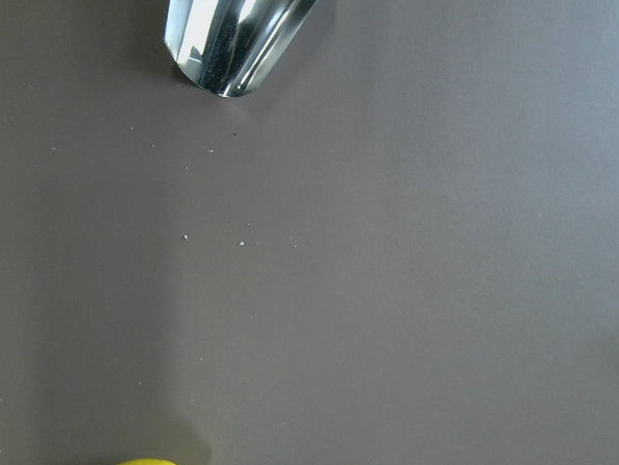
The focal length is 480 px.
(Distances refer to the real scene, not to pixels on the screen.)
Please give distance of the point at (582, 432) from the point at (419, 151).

25.4 cm

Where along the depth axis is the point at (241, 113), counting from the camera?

33.9 cm

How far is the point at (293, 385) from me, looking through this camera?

35.2 cm

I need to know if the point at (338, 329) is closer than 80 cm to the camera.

yep

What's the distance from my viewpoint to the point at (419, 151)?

35.1 cm

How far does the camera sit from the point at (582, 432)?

37.4 cm

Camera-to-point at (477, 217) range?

35.8 cm

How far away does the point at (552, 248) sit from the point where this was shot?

36.4 cm

